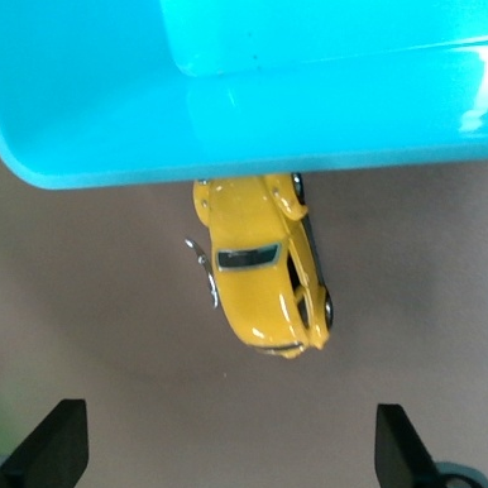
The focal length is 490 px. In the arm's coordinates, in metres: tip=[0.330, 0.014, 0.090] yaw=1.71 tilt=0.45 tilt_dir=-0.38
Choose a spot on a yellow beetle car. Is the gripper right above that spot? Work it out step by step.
Yellow beetle car: pixel (266, 281)
Where the gripper would land: (272, 320)
Offset right in the picture ≈ -0.003 m
Offset up in the picture ≈ 0.020 m
Picture right, in the arm's axes = (cos(yaw), sin(yaw)) = (cos(1.71), sin(1.71)) = (-0.139, 0.990)
Picture up, in the arm's axes = (-sin(yaw), cos(yaw)) = (-0.990, -0.139)
Move = offset right × picture right + offset up × picture up = -0.003 × (-0.139, 0.990) + 0.020 × (-0.990, -0.139) = (-0.019, -0.006) m
Goal = tip + move = (0.330, 0.014) + (-0.019, -0.006) = (0.311, 0.008) m
Length of the move = √((-0.019)² + (-0.006)²) = 0.01992 m
Lined up (within 0.02 m)? 0.01992 < 0.02, so yes
